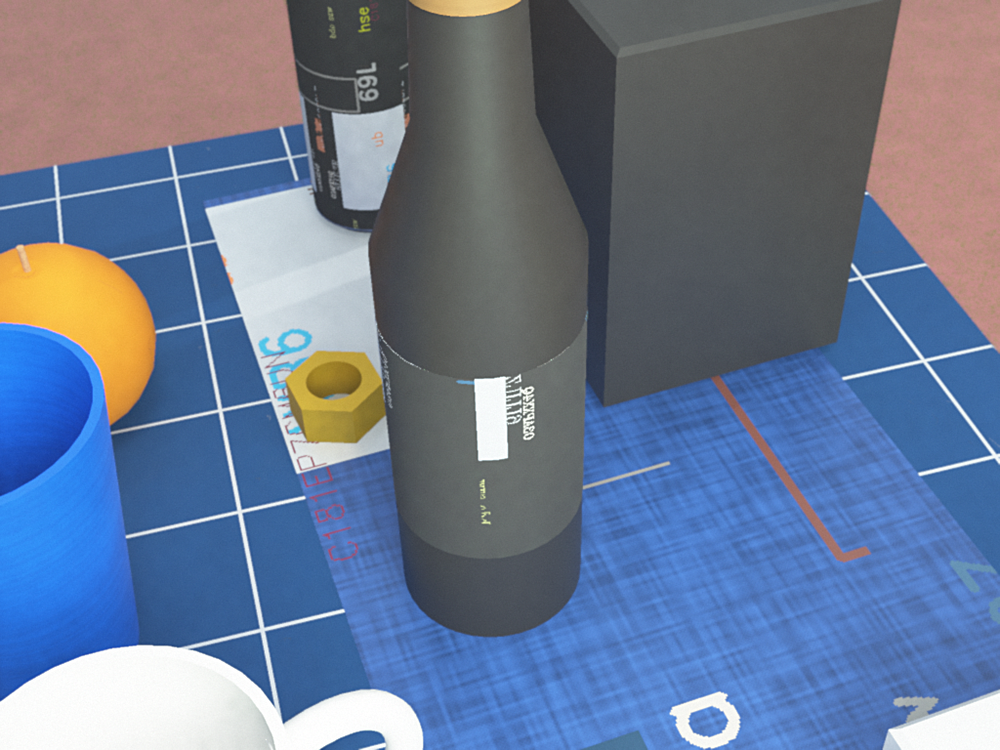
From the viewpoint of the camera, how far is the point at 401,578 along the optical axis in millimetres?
470

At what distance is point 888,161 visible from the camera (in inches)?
78.80

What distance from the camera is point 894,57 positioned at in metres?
2.210

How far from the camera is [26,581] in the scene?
0.381m

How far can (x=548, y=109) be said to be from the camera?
19.56 inches

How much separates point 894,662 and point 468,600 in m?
0.136

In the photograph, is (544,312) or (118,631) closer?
(544,312)

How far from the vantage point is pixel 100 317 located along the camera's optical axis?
1.592 feet

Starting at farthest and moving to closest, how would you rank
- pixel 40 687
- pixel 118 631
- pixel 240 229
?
pixel 240 229 → pixel 118 631 → pixel 40 687

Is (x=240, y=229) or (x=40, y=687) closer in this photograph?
(x=40, y=687)

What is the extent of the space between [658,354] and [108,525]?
213 millimetres

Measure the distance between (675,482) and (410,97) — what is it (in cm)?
20.7

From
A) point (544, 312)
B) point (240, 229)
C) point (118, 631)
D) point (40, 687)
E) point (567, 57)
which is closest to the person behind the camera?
point (40, 687)

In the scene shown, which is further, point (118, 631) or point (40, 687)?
point (118, 631)

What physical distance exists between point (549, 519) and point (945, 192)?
1665mm

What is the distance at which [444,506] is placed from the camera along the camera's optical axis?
1.350 ft

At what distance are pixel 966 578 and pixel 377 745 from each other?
0.662 feet

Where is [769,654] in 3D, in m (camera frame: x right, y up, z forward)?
(0.086, -0.089, 0.444)

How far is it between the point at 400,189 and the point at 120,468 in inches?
8.25

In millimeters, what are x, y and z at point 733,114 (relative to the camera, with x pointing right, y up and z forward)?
(76, 85, 454)

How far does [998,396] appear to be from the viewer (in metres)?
0.527

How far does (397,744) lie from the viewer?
36.2cm

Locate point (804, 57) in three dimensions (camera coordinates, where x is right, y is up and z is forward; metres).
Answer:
(0.098, 0.102, 0.448)
